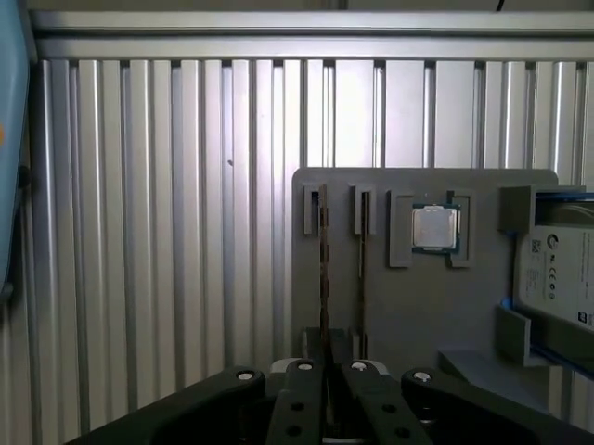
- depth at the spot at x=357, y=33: 11.2in
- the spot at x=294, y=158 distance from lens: 11.2in
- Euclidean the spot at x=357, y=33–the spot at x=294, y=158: 4.3in
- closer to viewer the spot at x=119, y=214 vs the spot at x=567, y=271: the spot at x=567, y=271
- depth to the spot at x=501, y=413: 3.3in
